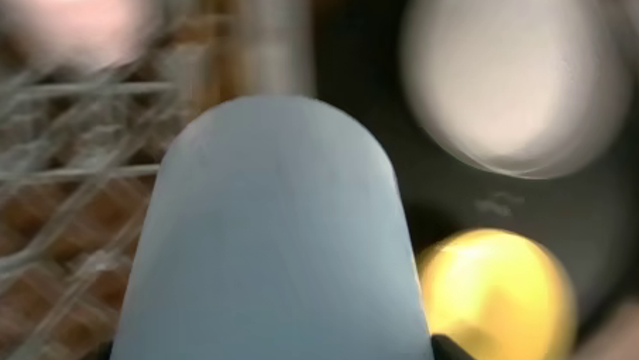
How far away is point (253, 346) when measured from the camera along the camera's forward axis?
0.223 ft

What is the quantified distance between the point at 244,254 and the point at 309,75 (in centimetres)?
29.7

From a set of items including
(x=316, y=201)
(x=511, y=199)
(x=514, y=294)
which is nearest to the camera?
(x=316, y=201)

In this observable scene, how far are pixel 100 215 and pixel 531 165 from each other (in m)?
0.357

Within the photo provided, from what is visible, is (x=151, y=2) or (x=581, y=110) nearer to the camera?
(x=151, y=2)

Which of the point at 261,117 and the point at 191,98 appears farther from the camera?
the point at 191,98

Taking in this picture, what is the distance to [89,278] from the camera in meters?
0.295

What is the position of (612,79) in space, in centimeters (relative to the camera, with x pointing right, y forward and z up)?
(26.9, 45.0, 9.2)

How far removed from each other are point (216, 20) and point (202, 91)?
0.053m

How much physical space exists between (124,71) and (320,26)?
0.505ft

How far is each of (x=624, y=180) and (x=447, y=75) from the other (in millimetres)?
205

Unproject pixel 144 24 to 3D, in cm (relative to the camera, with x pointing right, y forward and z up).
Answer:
(-12.3, 31.4, 10.8)

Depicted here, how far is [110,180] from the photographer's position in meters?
0.302

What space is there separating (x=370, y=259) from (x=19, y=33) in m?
0.310

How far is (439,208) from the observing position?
0.393 m

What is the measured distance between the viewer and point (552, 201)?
1.419 ft

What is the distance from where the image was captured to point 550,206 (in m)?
0.432

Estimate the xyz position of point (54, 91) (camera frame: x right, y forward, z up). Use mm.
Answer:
(-176, 291, 59)

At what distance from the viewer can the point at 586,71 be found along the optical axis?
43.9cm

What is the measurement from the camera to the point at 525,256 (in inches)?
14.11

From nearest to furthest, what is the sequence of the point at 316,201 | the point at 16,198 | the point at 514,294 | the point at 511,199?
the point at 316,201
the point at 16,198
the point at 514,294
the point at 511,199

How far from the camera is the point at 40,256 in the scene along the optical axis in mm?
286

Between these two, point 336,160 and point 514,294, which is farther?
point 514,294
